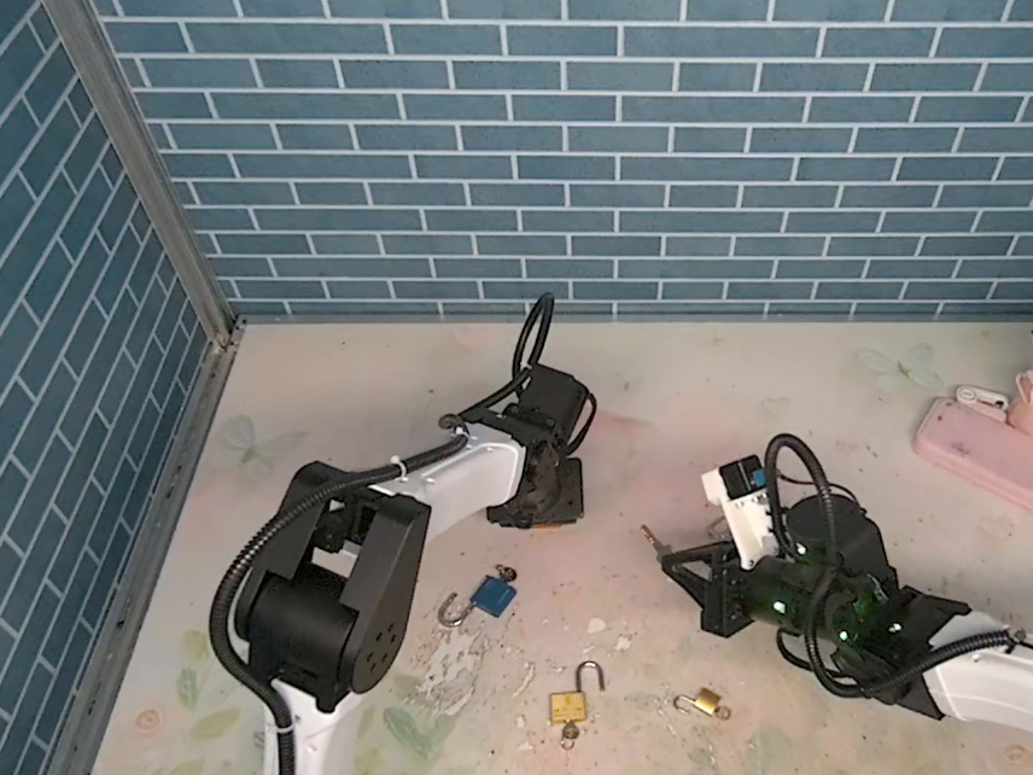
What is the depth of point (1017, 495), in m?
1.043
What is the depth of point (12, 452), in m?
0.837
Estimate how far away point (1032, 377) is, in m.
1.050
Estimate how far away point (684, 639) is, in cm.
94.0
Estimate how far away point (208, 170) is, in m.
1.088
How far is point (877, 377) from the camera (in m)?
1.182
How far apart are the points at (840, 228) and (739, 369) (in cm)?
22.5
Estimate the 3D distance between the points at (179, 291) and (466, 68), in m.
0.508
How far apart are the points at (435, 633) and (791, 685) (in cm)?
37.4
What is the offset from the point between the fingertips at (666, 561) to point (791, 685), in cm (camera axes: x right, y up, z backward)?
13.1, -13.7, -6.4
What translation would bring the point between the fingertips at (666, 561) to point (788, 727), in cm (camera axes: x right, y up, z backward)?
12.3, -17.0, -3.6
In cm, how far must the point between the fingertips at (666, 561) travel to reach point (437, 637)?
27.3
